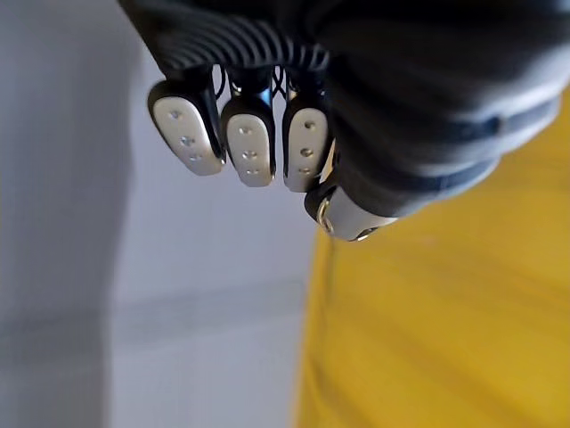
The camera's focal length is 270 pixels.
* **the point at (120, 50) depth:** 56.3 centimetres
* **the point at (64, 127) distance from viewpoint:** 53.3 centimetres
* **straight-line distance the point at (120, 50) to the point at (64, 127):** 19.4 centimetres
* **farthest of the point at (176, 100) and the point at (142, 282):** the point at (142, 282)
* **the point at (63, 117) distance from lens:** 53.0 centimetres
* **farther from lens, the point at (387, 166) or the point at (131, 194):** the point at (131, 194)
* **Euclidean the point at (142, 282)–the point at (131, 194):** 21.8 centimetres
